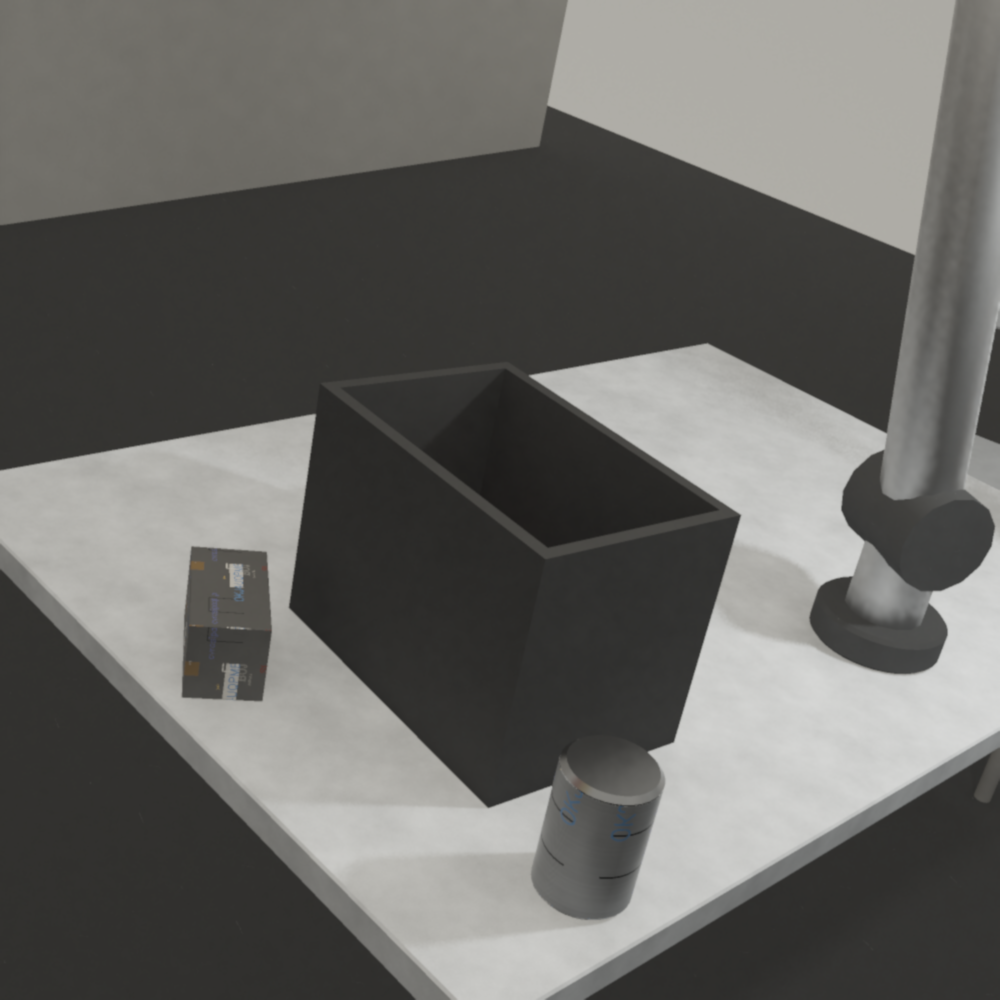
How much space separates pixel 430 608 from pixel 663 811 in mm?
243

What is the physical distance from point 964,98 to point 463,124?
15.483 feet

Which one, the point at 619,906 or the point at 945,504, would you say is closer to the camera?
the point at 619,906

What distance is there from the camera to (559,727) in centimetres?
109.6

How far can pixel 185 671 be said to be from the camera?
3.700 ft

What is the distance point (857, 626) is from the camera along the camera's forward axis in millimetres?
1377

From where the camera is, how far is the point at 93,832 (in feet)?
6.52

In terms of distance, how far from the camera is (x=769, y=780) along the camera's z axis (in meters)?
1.19

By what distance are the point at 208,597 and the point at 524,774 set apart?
0.946 ft

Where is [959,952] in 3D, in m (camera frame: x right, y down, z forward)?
(0.671, 0.661, 2.098)

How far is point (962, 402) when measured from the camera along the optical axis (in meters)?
1.27

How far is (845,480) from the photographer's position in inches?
69.96

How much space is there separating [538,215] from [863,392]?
5.136ft

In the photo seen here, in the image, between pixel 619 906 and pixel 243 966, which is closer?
pixel 619 906

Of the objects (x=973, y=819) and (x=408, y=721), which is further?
(x=973, y=819)

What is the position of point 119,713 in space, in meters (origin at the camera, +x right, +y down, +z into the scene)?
(-0.590, 0.331, 2.228)

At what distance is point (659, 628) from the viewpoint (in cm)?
111.7

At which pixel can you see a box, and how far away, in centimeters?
[226, 625], 111.7 centimeters
